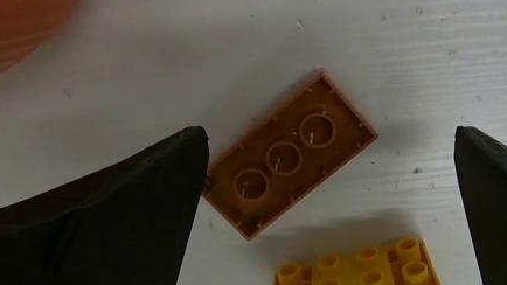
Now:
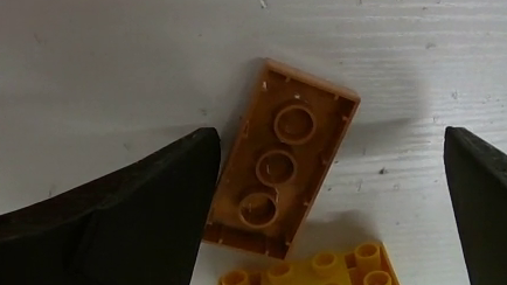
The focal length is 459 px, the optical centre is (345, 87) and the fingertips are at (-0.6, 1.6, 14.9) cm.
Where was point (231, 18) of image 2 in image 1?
[274, 39]
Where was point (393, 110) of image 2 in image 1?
[421, 113]
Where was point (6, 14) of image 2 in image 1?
[98, 49]
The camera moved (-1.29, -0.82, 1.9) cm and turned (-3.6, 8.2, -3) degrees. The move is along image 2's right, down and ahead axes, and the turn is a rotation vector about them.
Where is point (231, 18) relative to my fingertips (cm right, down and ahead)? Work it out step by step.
In image 1: (274, 39)
Lens distortion: small
Without the rotation = (274, 39) rotated by (3.6, -8.2, 3) degrees = (207, 2)
Shift in x = 207 - 231 = -24 px
Pixels from centre = 207 - 345 = -138 px
Depth = (focal length * move right - pixels from centre * move ahead) / shift = (459 * (-1.29) - (-138) * 1.9) / (-24) = (-592.11 - (-262.2)) / (-24) = -329.91 / (-24) = 13.7 cm
Right of the camera = (x - centre x) * depth / focal length = (231 - 345) * 13.7 / 459 = -3.4 cm
Down from the camera = (y - centre y) * depth / focal length = (18 - 87) * 13.7 / 459 = -2.1 cm
From the fingertips = (right, down, depth) - fingertips = (-3.4, -2.1, 13.7) - (-0.6, 1.6, 14.9) = (-2.8, -3.7, -1.2) cm
Between the fingers? no
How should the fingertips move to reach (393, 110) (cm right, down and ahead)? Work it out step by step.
In image 1: (421, 113)
Lens distortion: small
Without the rotation = (421, 113) rotated by (3.6, -8.2, 3) degrees = (354, 86)
Shift in x = 354 - 393 = -39 px
Pixels from centre = 354 - 345 = 9 px
Depth = (focal length * move right - pixels from centre * move ahead) / shift = (459 * (-1.29) - 9 * 1.9) / (-39) = (-592.11 - 17.1) / (-39) = -609.21 / (-39) = 15.6 cm
Right of the camera = (x - centre x) * depth / focal length = (393 - 345) * 15.6 / 459 = 1.6 cm
Down from the camera = (y - centre y) * depth / focal length = (110 - 87) * 15.6 / 459 = 0.8 cm
From the fingertips = (right, down, depth) - fingertips = (1.6, 0.8, 15.6) - (-0.6, 1.6, 14.9) = (2.2, -0.8, 0.7) cm
Between the fingers? maybe
